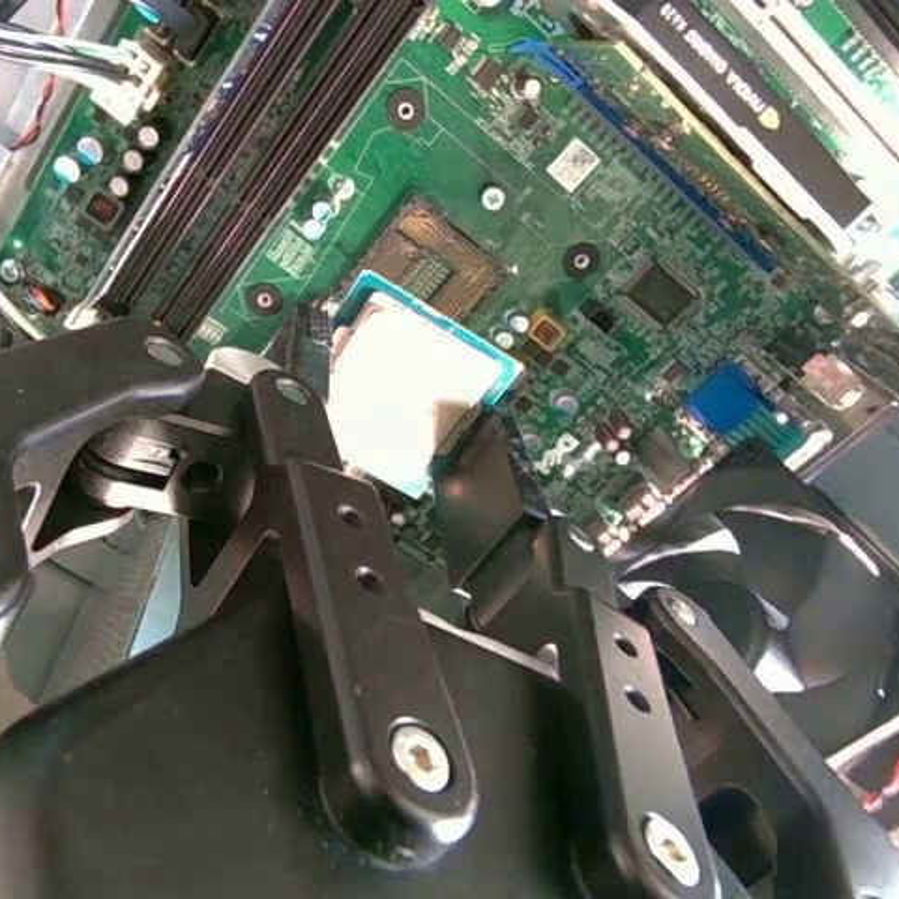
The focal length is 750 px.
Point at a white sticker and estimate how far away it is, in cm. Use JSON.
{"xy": [577, 160], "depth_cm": 22.8}
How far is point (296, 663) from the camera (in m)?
0.075
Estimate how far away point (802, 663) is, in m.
0.177
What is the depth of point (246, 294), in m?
0.252
